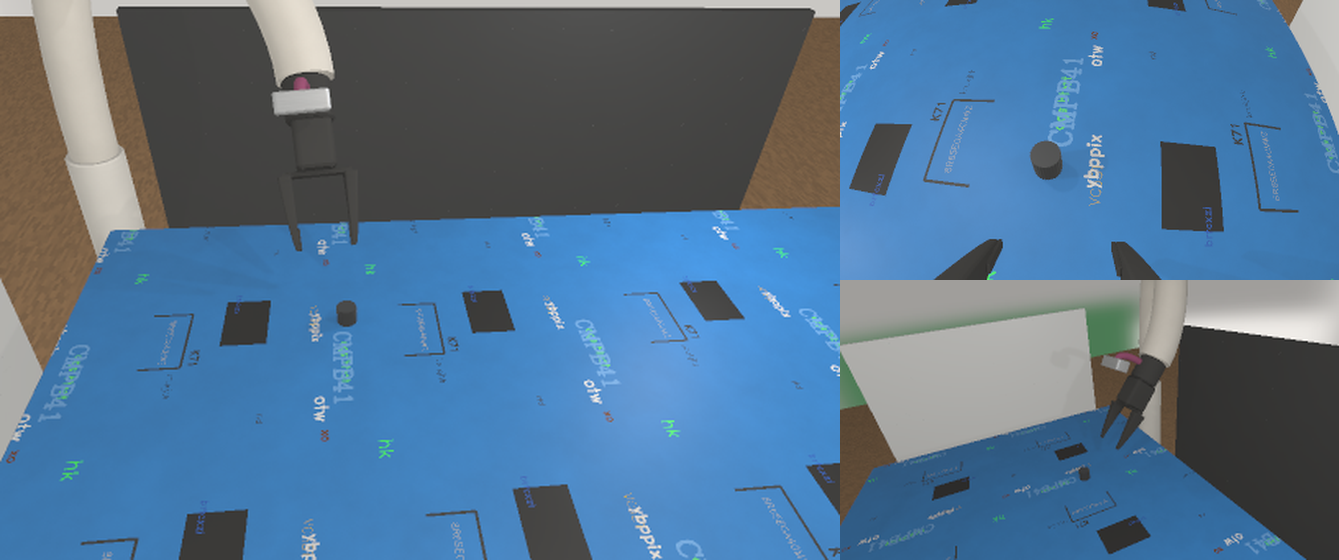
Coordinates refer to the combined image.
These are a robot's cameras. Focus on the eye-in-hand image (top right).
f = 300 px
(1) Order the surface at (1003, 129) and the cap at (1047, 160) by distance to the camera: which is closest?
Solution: The cap at (1047, 160).
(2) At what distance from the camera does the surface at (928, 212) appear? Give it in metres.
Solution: 0.216 m.
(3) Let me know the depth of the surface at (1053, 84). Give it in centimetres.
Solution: 29.0 cm.
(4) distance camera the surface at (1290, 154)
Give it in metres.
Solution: 0.254 m.
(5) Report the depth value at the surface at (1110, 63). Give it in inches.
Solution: 12.1 in.
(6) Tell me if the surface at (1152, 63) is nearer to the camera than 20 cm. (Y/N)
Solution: N.
